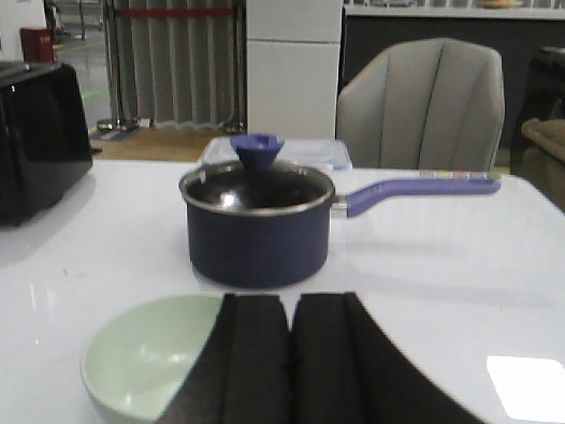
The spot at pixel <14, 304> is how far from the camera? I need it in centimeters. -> 52.3 cm
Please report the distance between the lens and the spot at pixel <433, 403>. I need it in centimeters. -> 8.0 cm
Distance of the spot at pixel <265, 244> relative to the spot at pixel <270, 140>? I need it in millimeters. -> 123 mm
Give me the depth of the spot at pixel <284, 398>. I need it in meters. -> 0.084 m
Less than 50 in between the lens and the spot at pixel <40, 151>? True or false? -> True
